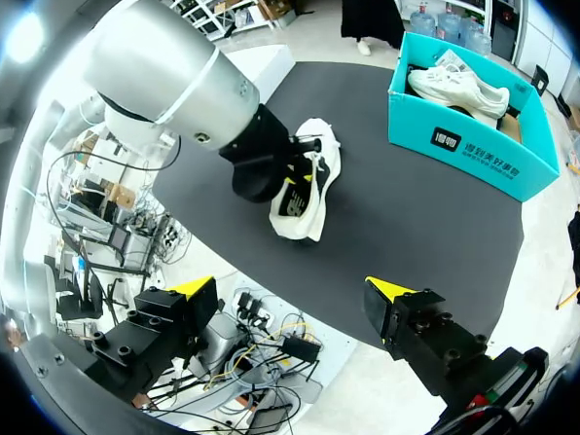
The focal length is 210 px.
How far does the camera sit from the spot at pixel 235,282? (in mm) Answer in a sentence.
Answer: The camera is separated from the spot at pixel 235,282 by 1334 millimeters.
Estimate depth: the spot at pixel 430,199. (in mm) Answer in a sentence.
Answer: From the lens, the spot at pixel 430,199 is about 350 millimeters away.
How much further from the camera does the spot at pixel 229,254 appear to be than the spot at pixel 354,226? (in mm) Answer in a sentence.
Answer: The additional distance from the camera to the spot at pixel 229,254, beyond the spot at pixel 354,226, is 94 millimeters.
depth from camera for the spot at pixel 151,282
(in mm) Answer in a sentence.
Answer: Measured from the camera, the spot at pixel 151,282 is 1660 millimeters away.
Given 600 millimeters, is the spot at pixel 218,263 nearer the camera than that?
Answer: Nope.
